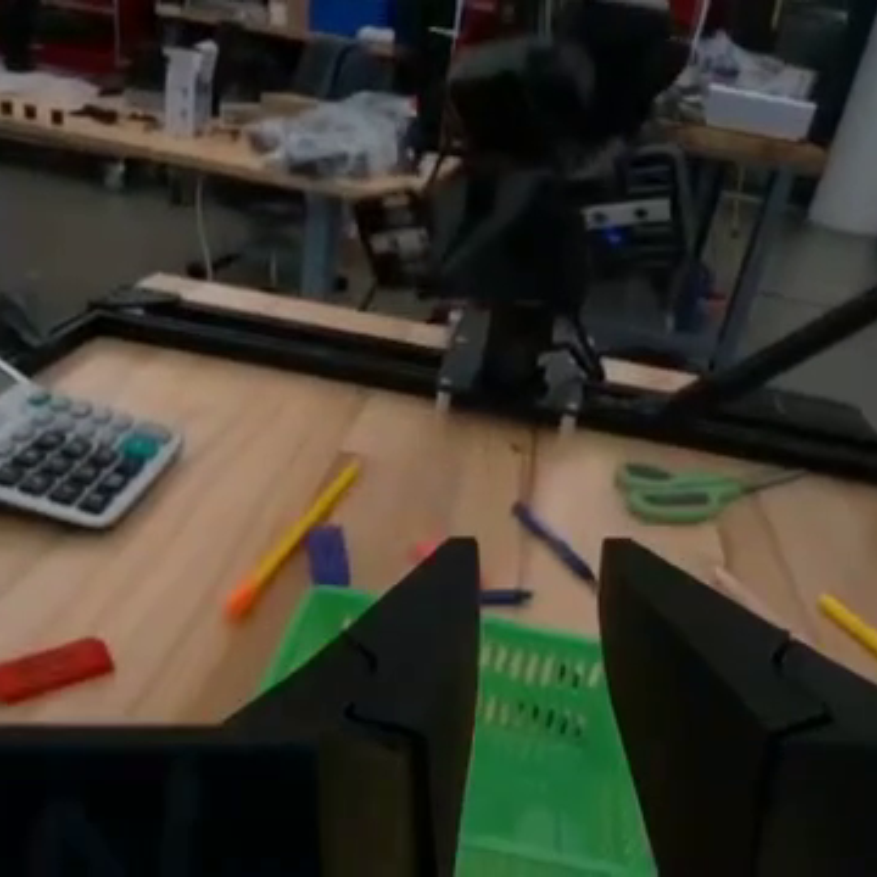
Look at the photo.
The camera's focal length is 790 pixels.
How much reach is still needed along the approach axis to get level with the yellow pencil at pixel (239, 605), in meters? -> 0.255 m along the approach axis.
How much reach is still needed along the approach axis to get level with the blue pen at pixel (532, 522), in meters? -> 0.374 m along the approach axis.
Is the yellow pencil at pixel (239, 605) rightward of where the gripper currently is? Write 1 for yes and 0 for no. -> 0
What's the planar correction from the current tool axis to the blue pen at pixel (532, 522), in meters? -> The in-plane displacement from the gripper axis to the blue pen at pixel (532, 522) amounts to 0.023 m to the right and 0.169 m down.
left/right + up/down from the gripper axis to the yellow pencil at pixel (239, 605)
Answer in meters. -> It's 0.134 m to the left and 0.160 m down.
